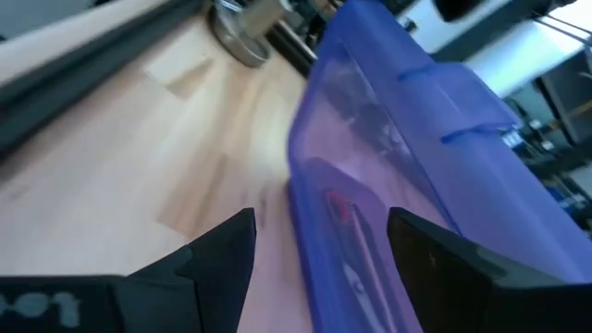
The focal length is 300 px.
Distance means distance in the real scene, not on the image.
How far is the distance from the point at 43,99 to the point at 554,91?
4.877 metres

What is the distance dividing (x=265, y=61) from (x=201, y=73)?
132 mm

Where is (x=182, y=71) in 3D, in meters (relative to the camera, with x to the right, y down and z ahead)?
(-0.107, -0.091, 0.276)

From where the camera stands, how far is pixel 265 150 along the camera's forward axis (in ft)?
1.011

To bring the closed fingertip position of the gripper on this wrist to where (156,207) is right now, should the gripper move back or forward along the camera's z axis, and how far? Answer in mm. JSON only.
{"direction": "forward", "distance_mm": 69}

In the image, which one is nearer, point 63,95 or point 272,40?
point 63,95

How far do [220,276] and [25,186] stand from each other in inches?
4.99

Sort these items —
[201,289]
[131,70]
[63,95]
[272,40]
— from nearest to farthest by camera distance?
[201,289] → [63,95] → [131,70] → [272,40]

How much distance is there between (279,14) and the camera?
369 millimetres

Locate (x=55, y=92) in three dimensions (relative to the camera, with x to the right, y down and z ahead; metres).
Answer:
(-0.128, -0.041, 0.157)

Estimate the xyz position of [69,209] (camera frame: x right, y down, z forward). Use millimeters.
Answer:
(-110, 19, 143)

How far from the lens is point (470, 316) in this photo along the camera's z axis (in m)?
0.065

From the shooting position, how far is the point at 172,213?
18.4cm

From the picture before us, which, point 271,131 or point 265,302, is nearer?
point 265,302

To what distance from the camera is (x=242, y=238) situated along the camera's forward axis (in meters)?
0.086

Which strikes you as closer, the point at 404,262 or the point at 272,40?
the point at 404,262

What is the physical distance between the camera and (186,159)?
0.218 metres

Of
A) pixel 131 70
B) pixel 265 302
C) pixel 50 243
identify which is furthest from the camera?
pixel 131 70

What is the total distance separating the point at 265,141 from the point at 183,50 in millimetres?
122

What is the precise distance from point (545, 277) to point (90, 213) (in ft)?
0.586

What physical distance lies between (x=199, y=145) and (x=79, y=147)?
85mm

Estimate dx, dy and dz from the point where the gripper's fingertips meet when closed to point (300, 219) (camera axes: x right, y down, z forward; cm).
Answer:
(-0.8, 2.5, 15.5)

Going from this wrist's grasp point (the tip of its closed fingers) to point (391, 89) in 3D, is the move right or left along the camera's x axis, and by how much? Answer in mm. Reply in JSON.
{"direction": "right", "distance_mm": 36}

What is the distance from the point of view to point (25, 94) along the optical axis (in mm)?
143

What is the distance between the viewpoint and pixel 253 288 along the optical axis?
0.651 ft

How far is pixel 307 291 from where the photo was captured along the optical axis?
23.5 centimetres

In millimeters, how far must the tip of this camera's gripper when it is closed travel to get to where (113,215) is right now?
118
